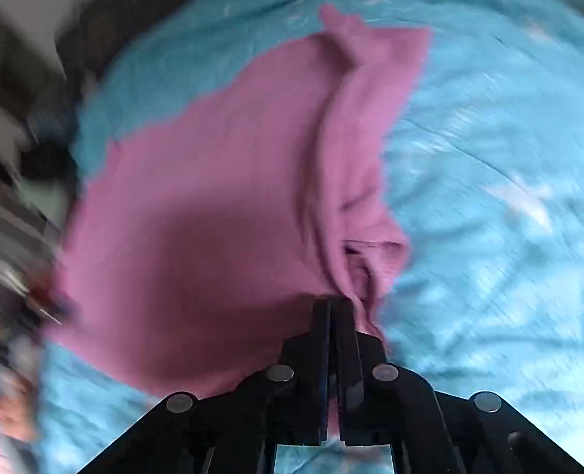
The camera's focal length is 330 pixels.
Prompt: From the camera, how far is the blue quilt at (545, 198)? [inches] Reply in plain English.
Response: It's about 3.7 inches away.

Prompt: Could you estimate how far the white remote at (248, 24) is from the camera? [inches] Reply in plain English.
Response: I don't see a white remote.

